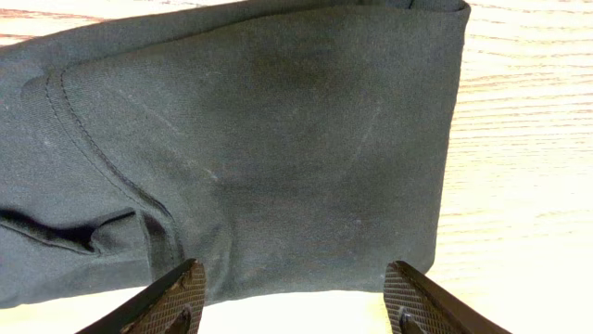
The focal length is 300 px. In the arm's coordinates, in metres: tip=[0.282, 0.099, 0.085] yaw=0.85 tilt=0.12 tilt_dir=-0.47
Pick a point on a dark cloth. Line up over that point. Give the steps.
Dark cloth: at (225, 131)
Going straight down, the gripper lands at: (290, 147)
Offset right in the picture ≈ -0.034 m
Offset up in the picture ≈ 0.011 m
Picture right, in the arm's axes = (cos(yaw), sin(yaw)) = (cos(0.85), sin(0.85)) = (0.660, 0.751)
Picture up, in the arm's axes = (-sin(yaw), cos(yaw)) = (-0.751, 0.660)
Move = offset right × picture right + offset up × picture up = -0.034 × (0.660, 0.751) + 0.011 × (-0.751, 0.660) = (-0.031, -0.018) m
New position = tip + move = (0.282, 0.099) + (-0.031, -0.018) = (0.251, 0.081) m
Length of the move = √((-0.031)² + (-0.018)²) = 0.036 m
Lined up before the move (within 0.02 m)? 0.036 ≥ 0.02, so no
